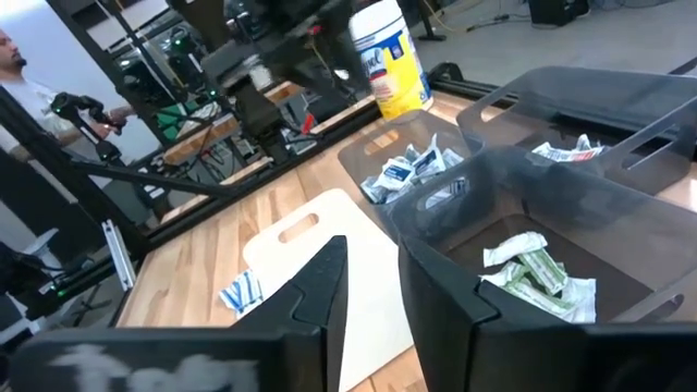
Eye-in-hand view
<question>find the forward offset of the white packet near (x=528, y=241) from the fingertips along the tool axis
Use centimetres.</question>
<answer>Looks like 18.8 centimetres.</answer>
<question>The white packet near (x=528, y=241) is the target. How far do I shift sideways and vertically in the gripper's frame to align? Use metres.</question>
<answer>Shift 0.154 metres right and 0.096 metres down.</answer>
